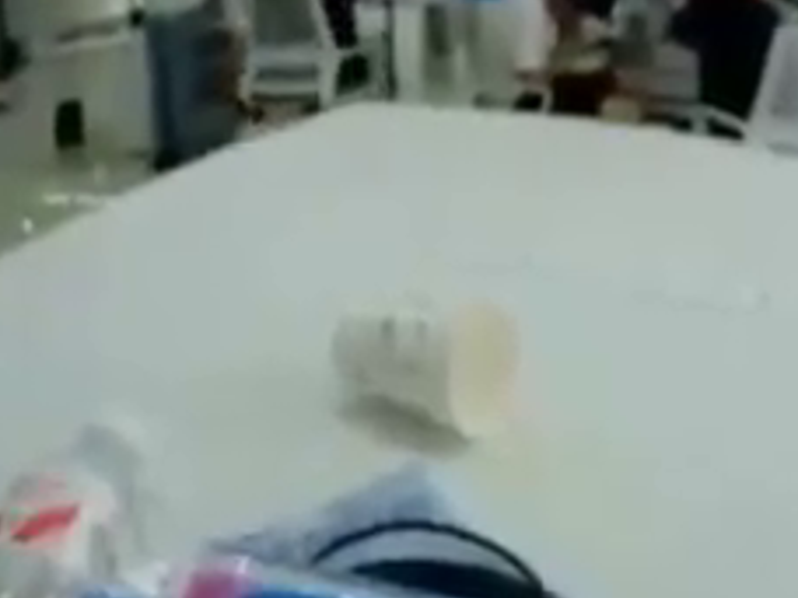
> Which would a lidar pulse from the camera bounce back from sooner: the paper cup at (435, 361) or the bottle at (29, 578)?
The bottle
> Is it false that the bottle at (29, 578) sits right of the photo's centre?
Yes
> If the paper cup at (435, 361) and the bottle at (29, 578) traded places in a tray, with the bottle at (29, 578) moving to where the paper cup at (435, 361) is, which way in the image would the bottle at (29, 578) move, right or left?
Right
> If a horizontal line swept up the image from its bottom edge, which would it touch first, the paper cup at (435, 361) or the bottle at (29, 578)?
The bottle
